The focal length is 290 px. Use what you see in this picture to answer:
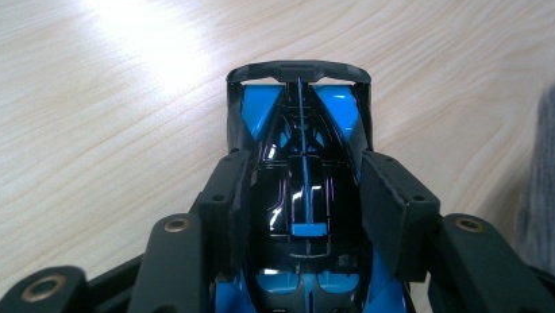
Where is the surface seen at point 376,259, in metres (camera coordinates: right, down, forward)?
(0.028, 0.030, 0.084)

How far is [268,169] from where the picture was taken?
0.094 meters

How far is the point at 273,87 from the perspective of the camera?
0.421 feet

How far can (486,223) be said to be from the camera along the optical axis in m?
0.066

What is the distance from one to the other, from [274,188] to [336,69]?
0.226ft

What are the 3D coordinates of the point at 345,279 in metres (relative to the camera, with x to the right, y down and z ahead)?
(0.019, 0.035, 0.081)

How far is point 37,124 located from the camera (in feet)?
0.527

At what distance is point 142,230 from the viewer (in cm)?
12.8

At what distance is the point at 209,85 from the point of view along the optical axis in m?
0.182

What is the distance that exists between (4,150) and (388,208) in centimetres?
18.6

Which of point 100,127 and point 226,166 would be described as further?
point 100,127

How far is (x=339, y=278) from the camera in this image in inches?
3.21

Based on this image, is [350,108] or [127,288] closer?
[127,288]

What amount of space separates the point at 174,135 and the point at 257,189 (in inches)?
3.39

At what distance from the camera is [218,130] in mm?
161

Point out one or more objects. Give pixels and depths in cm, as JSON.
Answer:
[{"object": "toy car", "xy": [299, 163], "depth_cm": 9.2}]

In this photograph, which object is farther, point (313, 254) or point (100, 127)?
point (100, 127)
